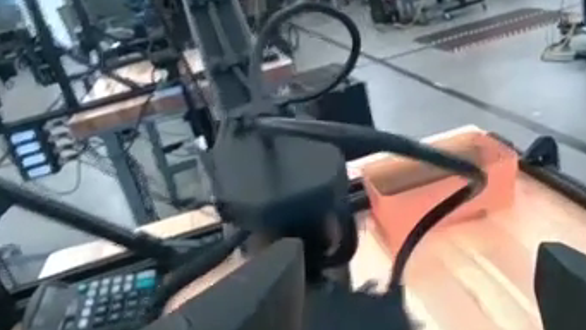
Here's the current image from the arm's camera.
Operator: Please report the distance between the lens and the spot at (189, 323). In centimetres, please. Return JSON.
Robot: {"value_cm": 7.5}
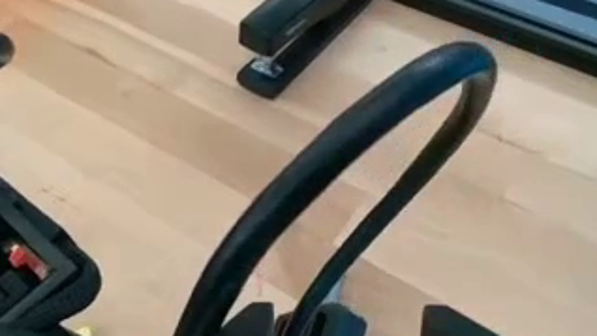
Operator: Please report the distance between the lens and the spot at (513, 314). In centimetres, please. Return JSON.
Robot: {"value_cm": 36.8}
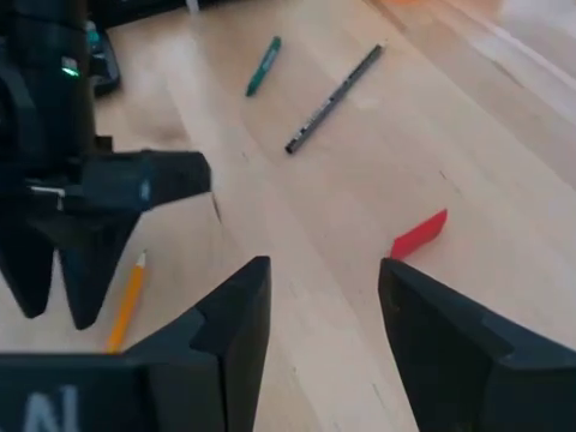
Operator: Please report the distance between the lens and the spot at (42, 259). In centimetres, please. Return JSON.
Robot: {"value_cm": 23.2}
